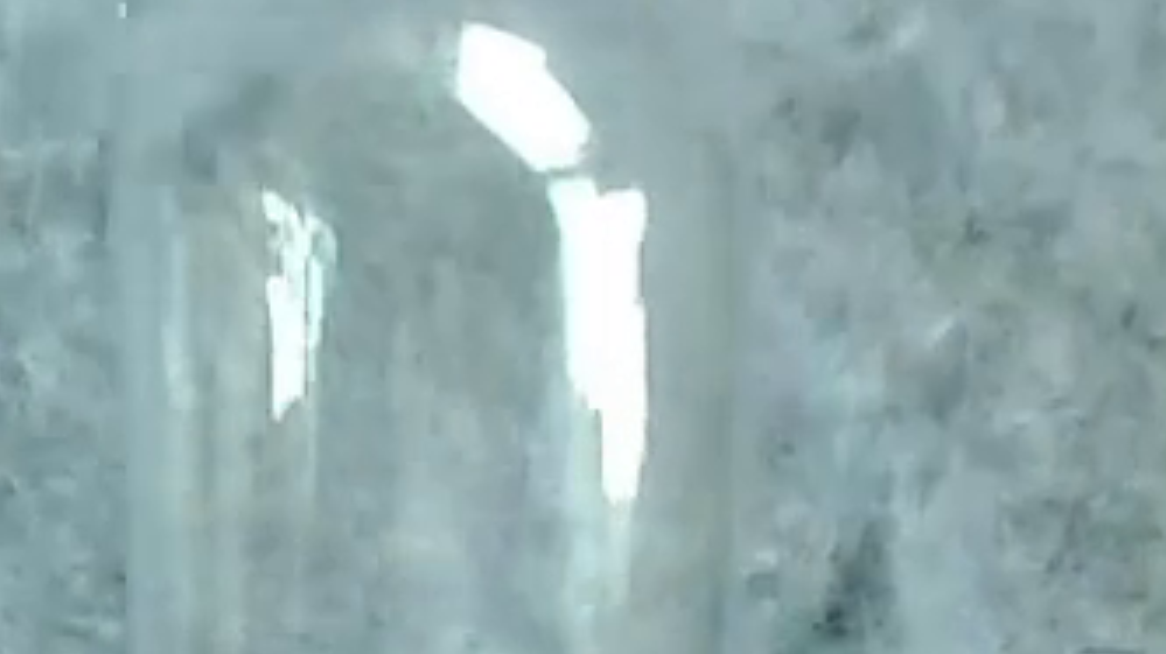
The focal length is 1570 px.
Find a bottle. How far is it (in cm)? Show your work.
Pixel: (428, 204)
Opposite edges: (131, 521), (733, 521)
Apparent span = 733 - 131 = 602 px
Physical span ≈ 6.1 cm
Distance = focal length × physical span / apparent span = 1570 × 6.1 / 602 = 15.9 cm
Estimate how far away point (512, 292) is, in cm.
15.0
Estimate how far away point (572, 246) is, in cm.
15.2
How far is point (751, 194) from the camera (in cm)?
16.7
